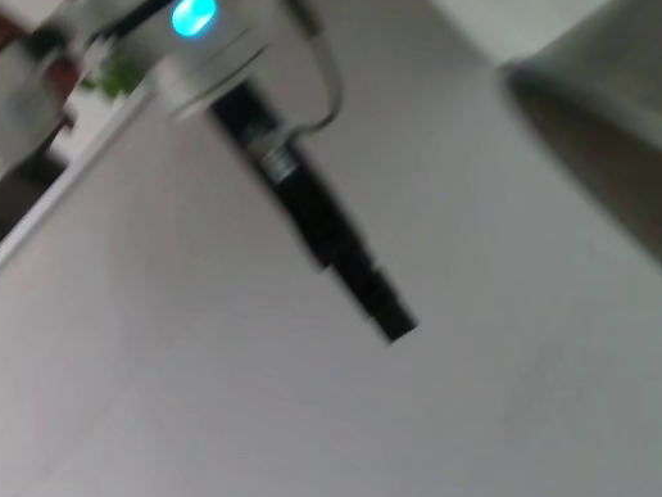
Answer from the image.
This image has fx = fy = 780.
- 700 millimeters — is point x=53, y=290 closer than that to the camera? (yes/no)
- No
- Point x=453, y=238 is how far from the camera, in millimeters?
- About 742 millimeters.
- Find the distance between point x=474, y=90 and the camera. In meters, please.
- I'd say 0.774 meters.
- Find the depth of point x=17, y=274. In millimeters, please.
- Maybe 1047 millimeters.
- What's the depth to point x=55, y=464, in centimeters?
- I'd estimate 92.0 centimeters.
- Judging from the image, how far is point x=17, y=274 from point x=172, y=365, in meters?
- Straight line: 0.313 meters.
